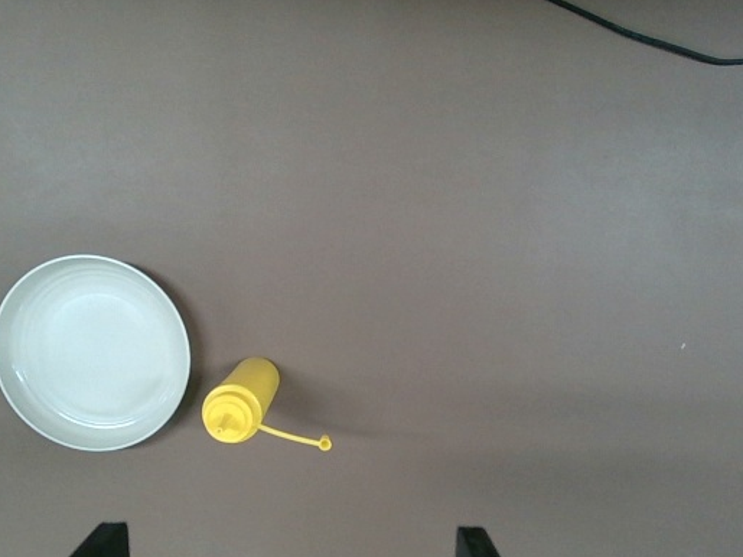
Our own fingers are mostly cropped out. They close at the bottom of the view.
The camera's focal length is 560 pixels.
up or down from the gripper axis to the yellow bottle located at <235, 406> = down
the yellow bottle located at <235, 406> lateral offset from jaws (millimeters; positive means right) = -62
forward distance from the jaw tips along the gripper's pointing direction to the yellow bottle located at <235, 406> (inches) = 10.4
